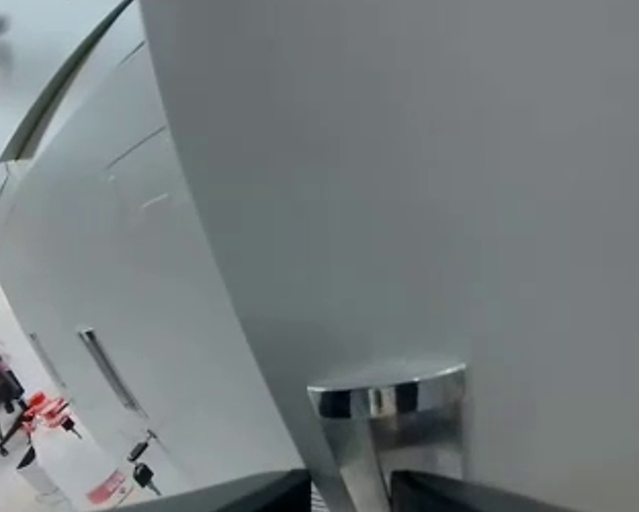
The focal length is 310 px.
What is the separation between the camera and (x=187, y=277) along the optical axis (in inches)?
6.76

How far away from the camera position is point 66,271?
0.24m

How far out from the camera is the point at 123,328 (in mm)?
222

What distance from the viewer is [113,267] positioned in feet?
0.67

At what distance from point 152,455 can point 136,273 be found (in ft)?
0.81

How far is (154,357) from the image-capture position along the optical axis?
21.3 cm

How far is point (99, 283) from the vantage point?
221 millimetres

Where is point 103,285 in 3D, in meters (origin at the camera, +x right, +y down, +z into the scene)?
(-0.169, 0.017, 0.218)

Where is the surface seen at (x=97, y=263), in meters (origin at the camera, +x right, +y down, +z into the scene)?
(-0.170, -0.001, 0.214)

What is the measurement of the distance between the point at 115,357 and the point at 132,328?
0.06 metres

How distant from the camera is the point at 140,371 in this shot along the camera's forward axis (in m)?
0.23

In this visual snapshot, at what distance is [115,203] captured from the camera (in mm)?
187

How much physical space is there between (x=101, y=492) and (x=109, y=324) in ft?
2.99

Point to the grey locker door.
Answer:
(504, 117)
